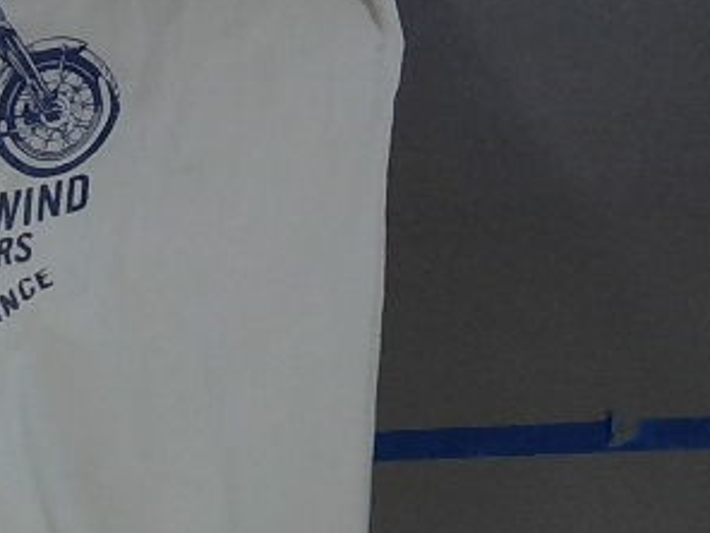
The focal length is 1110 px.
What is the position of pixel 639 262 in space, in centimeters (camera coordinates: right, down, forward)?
(9.4, -0.1, 38.5)

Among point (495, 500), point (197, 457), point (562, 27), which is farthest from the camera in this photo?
point (562, 27)

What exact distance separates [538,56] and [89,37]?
6.34 inches

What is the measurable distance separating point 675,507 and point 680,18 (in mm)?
164

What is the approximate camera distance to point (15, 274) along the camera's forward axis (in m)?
0.385

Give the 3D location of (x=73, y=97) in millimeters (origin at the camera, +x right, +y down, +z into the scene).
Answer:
(-103, -62, 398)

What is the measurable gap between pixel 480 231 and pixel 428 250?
19 millimetres

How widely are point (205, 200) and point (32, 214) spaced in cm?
6.4

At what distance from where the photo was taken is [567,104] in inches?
15.55

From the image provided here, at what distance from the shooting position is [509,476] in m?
0.374

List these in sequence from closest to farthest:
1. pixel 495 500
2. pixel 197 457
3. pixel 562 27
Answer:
pixel 197 457, pixel 495 500, pixel 562 27

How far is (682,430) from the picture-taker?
0.374 metres

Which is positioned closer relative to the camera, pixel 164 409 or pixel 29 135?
pixel 164 409

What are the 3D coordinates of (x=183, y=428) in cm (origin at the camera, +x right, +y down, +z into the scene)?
(-5.5, 5.2, 35.1)

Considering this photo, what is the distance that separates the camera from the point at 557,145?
39.3 centimetres

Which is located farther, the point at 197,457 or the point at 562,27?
the point at 562,27

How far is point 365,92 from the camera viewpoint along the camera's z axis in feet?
1.291

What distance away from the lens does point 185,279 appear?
376 mm

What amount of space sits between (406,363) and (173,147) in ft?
0.370

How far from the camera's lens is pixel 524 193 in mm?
391

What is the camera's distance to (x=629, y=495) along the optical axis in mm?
371

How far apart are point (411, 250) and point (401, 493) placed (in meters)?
0.083

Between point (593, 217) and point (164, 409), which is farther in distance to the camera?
point (593, 217)
